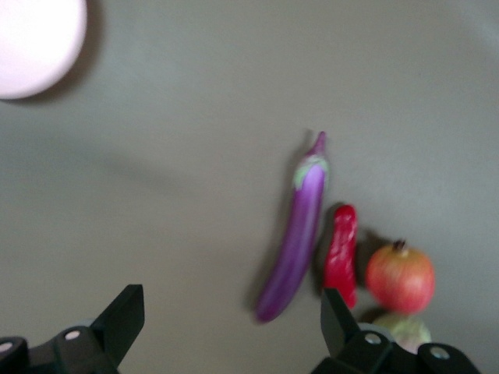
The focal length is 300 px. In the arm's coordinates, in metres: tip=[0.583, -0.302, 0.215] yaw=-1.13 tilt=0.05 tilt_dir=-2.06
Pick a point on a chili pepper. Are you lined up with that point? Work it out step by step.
Chili pepper: at (338, 265)
Spot straight below the gripper: (239, 217)
Offset right in the image ≈ 0.119 m
Offset up in the image ≈ -0.055 m
Image right, in the arm's axes = (cos(yaw), sin(yaw)) = (cos(-1.13), sin(-1.13)) = (0.427, -0.904)
Image up, in the arm's axes = (-sin(yaw), cos(yaw)) = (0.904, 0.427)
Move = offset right · image right + offset up · image up = 0.119 · (0.427, -0.904) + (-0.055) · (0.904, 0.427) = (0.001, -0.131) m
New position = tip + move = (0.583, -0.302) + (0.001, -0.131) = (0.584, -0.433) m
Distance to move = √(0.001² + (-0.131)²) = 0.131 m
Lined up (within 0.02 m)? 0.131 ≥ 0.02, so no
